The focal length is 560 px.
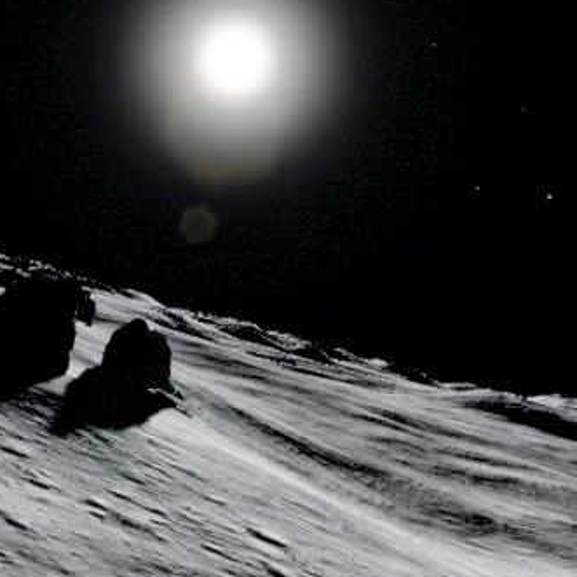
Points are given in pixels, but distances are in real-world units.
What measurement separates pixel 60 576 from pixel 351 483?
196 ft

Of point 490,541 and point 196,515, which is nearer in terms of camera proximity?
point 196,515

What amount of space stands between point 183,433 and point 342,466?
43.4 meters

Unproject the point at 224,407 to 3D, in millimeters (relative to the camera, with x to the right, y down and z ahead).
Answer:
(-9006, 15552, 72274)

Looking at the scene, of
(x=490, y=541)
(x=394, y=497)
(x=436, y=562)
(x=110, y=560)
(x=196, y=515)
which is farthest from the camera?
(x=394, y=497)

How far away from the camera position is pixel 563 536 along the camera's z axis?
78.0m

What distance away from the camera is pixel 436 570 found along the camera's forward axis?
1129 inches

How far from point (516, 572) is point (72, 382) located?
43.0 meters

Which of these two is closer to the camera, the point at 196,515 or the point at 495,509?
the point at 196,515

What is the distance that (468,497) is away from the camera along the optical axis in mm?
84241

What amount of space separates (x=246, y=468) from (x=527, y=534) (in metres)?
51.8

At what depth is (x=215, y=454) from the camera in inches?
1330

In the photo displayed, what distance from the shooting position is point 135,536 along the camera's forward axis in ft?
53.4

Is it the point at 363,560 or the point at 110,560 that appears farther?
the point at 363,560

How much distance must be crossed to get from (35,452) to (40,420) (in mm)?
4266

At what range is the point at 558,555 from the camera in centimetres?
6791

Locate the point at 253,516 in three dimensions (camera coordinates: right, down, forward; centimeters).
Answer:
(-165, 928, 2293)

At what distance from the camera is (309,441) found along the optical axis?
267ft

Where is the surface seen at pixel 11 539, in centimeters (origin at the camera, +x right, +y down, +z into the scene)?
(-705, 640, 1322)

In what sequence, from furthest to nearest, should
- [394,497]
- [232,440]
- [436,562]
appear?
[394,497]
[232,440]
[436,562]

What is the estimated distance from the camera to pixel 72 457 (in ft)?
68.7

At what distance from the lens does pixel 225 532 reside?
19568 millimetres

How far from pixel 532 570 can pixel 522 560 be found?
3.47m
